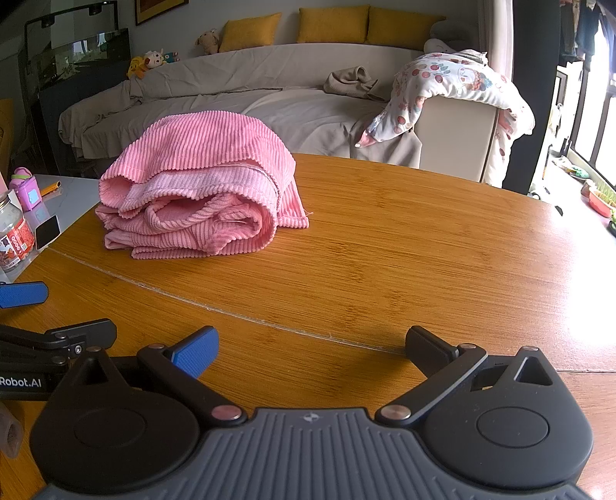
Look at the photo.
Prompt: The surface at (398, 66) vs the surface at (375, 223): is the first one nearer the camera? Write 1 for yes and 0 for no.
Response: 0

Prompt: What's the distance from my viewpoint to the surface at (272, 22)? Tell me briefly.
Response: The depth of the surface at (272, 22) is 127.4 centimetres.

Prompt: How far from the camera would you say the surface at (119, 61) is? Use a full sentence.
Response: Relative to the camera, the surface at (119, 61) sits at a depth of 165.6 centimetres.

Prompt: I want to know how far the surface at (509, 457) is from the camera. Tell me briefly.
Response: The depth of the surface at (509, 457) is 3.7 centimetres.

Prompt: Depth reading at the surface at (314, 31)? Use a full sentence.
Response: In this image, the depth of the surface at (314, 31) is roughly 119.4 centimetres.

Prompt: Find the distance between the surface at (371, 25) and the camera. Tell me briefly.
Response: The surface at (371, 25) sits 108.7 centimetres from the camera.

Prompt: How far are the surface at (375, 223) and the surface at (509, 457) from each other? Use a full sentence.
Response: The direct distance between the surface at (375, 223) and the surface at (509, 457) works out to 21.8 centimetres.

